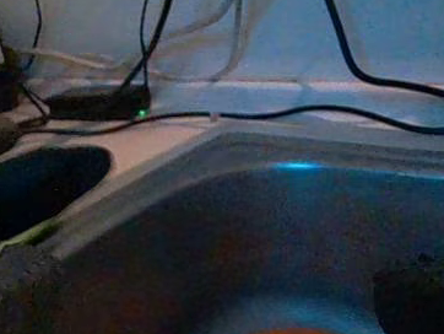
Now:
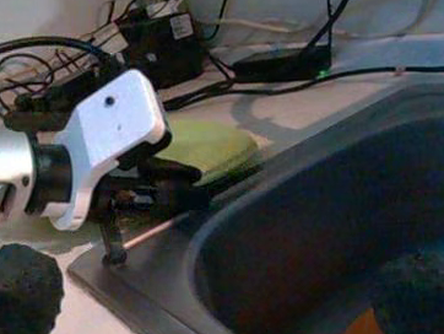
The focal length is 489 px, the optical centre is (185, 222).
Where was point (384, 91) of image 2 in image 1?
[199, 137]
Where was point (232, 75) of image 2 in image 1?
[47, 111]
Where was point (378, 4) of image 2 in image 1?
[191, 47]
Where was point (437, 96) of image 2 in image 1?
[247, 145]
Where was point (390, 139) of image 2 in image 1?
[202, 190]
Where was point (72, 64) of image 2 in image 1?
out of view
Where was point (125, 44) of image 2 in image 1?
out of view
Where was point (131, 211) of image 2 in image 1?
moved
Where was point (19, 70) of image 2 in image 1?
out of view
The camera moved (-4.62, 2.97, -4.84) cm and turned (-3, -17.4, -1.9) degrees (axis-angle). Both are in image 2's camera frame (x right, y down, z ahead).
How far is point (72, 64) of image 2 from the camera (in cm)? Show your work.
Match in image 1: out of view, so can't triangulate
Depth: about 91.2 cm
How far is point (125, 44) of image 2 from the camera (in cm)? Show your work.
Match in image 1: out of view, so can't triangulate
Depth: about 81.6 cm
